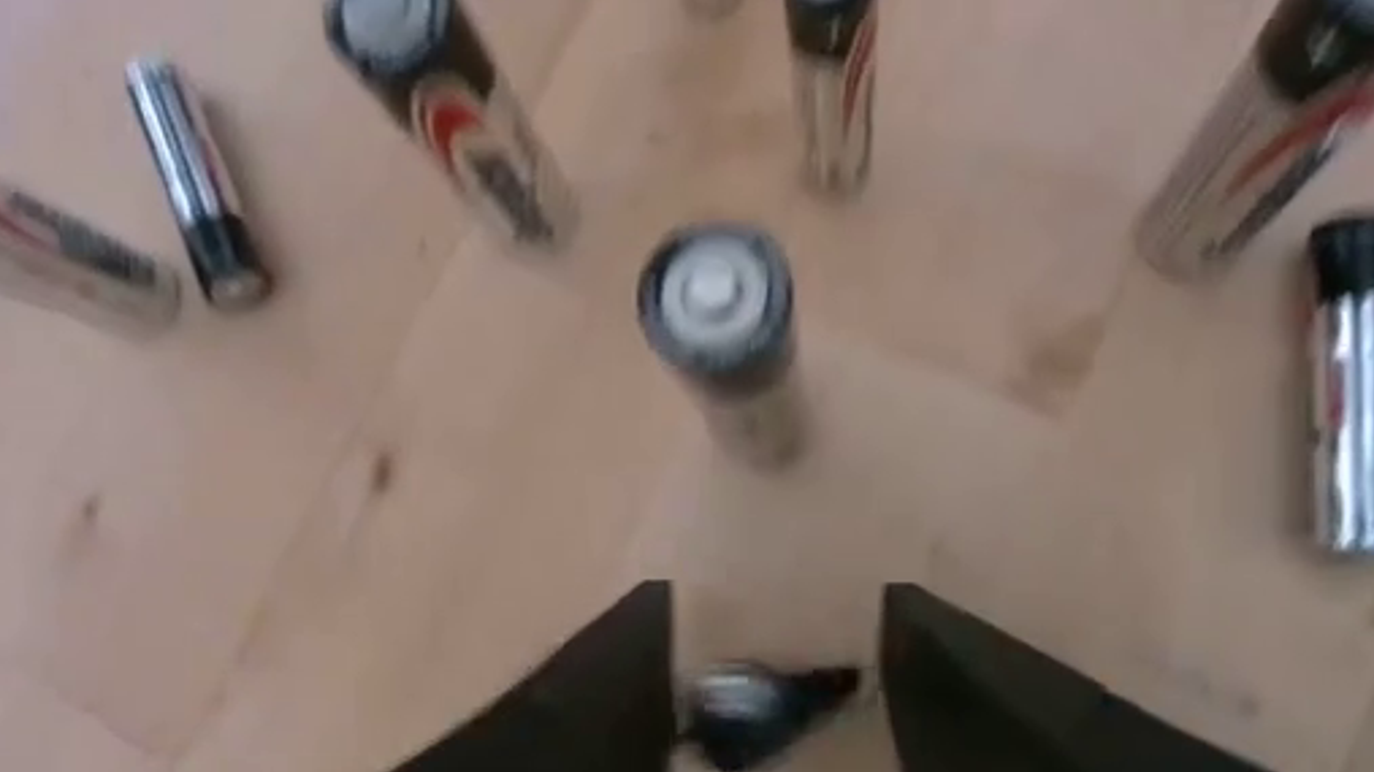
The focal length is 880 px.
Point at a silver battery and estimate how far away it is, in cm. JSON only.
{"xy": [1359, 242], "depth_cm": 10.7}
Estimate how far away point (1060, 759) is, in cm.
6.5
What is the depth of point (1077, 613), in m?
0.113
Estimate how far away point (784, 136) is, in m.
0.131
